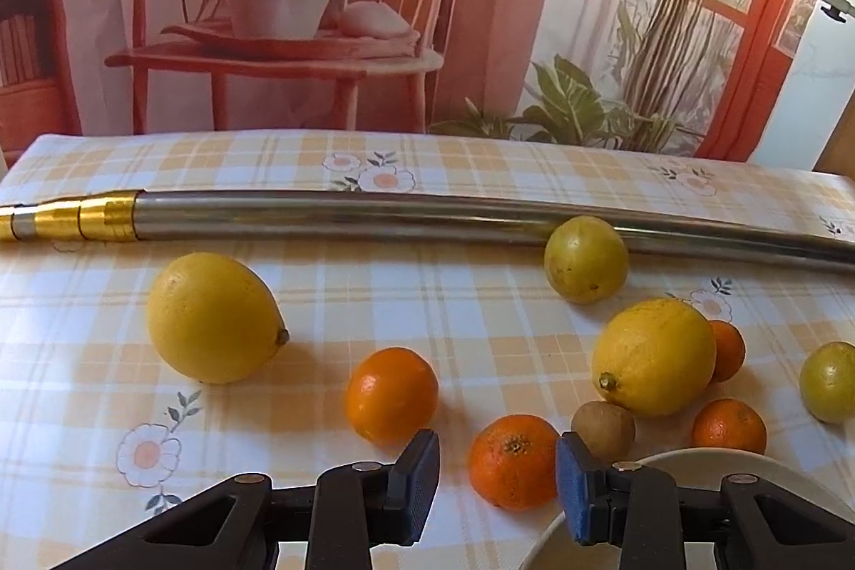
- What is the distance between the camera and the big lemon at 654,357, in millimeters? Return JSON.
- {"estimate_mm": 221}
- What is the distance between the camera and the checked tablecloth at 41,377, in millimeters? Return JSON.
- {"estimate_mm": 193}
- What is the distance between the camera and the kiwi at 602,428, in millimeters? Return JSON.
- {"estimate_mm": 221}
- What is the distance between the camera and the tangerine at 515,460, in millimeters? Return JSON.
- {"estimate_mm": 193}
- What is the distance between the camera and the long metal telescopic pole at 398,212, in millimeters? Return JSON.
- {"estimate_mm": 290}
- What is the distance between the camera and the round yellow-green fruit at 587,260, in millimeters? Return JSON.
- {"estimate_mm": 275}
